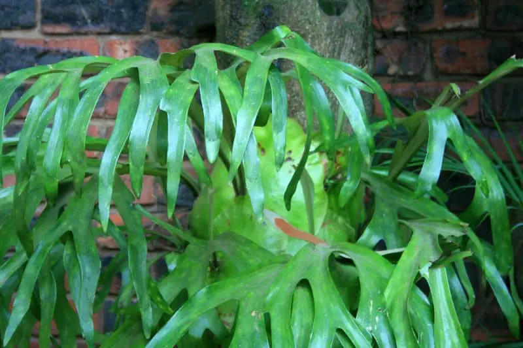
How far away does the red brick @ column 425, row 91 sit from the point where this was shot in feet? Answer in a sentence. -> It's 6.6 ft away.
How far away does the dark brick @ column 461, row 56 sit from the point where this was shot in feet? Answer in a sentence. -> It's 6.5 ft away.
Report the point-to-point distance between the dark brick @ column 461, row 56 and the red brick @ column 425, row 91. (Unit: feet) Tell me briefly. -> Estimated: 0.4 ft.
